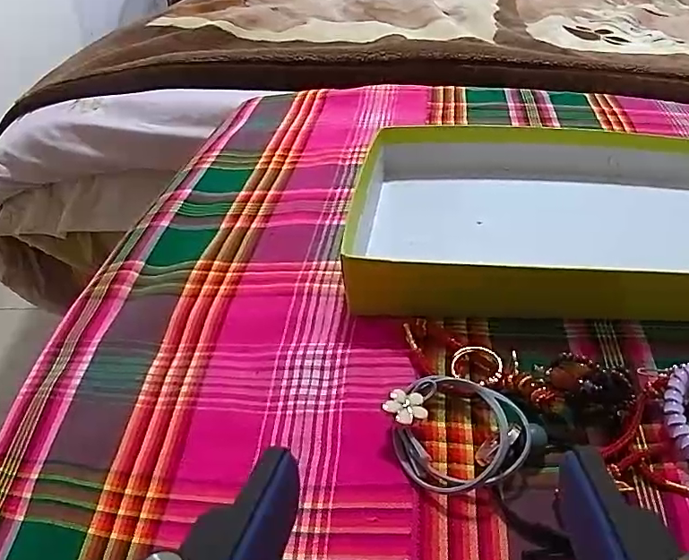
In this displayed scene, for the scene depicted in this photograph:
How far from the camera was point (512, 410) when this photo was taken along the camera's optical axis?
19.5 cm

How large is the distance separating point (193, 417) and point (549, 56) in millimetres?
576

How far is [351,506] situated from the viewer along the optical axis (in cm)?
18.6

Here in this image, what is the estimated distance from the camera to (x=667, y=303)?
0.225 m

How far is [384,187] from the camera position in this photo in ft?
1.166

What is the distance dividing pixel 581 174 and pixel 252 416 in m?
0.263

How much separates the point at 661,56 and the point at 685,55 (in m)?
0.055

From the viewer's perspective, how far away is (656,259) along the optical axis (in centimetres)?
27.0

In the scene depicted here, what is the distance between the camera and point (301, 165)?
0.395 m

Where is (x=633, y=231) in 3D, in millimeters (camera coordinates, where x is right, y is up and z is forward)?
(167, 30, 290)

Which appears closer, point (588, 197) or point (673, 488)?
point (673, 488)

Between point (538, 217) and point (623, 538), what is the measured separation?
10.09 inches

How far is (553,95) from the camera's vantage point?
458 millimetres

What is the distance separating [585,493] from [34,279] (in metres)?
0.896

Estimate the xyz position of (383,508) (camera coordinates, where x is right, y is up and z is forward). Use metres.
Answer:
(0.012, -0.081, 0.184)

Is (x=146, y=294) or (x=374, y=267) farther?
(x=146, y=294)

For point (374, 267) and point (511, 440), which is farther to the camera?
point (374, 267)

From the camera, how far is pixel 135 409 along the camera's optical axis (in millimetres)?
232

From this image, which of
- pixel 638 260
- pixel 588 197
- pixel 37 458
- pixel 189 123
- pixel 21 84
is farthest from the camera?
pixel 21 84

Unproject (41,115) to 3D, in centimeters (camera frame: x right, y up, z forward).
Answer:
(-43.0, 23.2, 66.5)

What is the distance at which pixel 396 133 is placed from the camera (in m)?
0.356

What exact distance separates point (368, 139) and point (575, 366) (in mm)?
272

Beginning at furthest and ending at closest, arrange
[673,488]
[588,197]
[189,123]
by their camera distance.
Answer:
[189,123] > [588,197] > [673,488]
